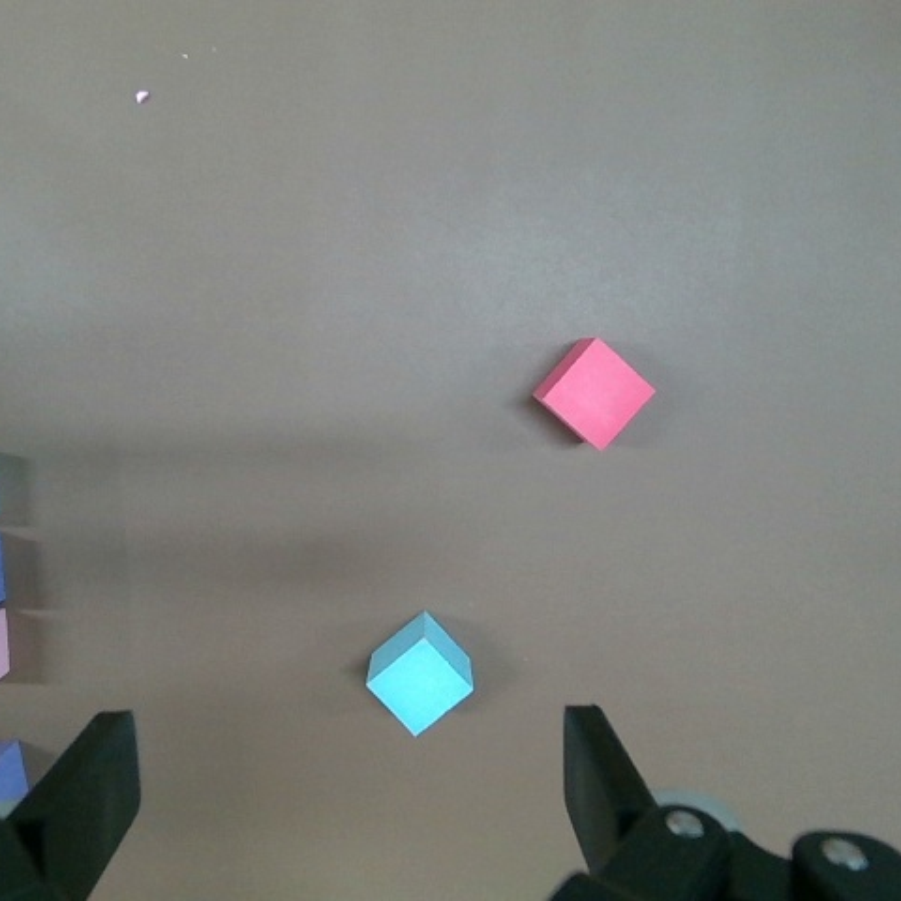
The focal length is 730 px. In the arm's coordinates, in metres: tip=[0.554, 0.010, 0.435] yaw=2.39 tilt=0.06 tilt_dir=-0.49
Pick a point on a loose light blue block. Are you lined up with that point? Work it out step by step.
Loose light blue block: pixel (419, 674)
Going straight down, the gripper lands at: (414, 455)
Error right in the picture: about 0.004 m
Error up in the picture: about -0.164 m
Picture right, in the arm's axes = (cos(yaw), sin(yaw)) = (cos(2.39), sin(2.39)) = (-0.731, 0.683)
Picture up, in the arm's axes = (-sin(yaw), cos(yaw)) = (-0.683, -0.731)
Move = error right * picture right + error up * picture up = 0.004 * (-0.731, 0.683) + (-0.164) * (-0.683, -0.731) = (0.109, 0.123) m
Goal = tip + move = (0.554, 0.010) + (0.109, 0.123) = (0.663, 0.133) m
Distance to move = sqrt(0.109^2 + 0.123^2) = 0.164 m
Lined up (within 0.02 m)? 0.164 >= 0.02, so no
